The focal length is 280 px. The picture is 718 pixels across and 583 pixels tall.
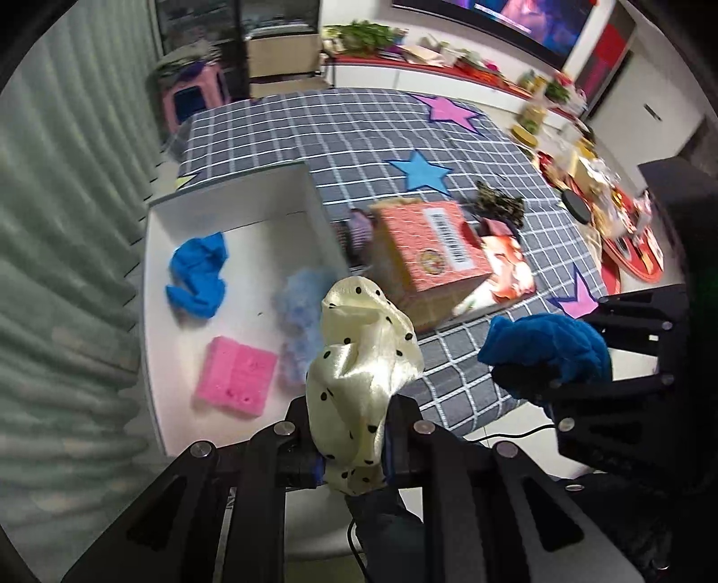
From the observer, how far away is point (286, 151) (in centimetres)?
42.4

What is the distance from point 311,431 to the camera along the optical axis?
0.257 feet

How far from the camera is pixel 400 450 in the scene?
2.86 inches

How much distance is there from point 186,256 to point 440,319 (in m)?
0.309

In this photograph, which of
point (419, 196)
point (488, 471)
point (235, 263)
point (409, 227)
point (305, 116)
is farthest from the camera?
point (305, 116)

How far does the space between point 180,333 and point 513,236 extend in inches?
17.97

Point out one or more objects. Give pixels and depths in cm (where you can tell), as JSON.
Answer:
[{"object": "white box", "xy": [233, 197], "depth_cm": 29.7}, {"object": "black cable", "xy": [516, 436]}, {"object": "blue cloth", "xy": [200, 271], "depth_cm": 29.7}, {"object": "pink sponge", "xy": [235, 376], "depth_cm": 25.3}]

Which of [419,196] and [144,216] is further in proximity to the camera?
[144,216]

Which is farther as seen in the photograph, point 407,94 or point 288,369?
point 407,94

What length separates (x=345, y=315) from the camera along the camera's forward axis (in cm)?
9.8

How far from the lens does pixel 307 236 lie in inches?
14.14

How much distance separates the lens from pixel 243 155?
0.410 meters

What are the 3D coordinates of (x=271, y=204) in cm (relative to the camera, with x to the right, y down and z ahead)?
(-10.8, -13.4, 33.7)

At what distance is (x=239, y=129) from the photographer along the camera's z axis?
17.33 inches

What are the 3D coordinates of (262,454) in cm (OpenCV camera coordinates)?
(-2.5, 4.1, 6.5)

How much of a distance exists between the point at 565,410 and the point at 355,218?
0.302 meters

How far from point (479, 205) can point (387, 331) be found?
0.409m

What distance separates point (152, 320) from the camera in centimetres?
21.4
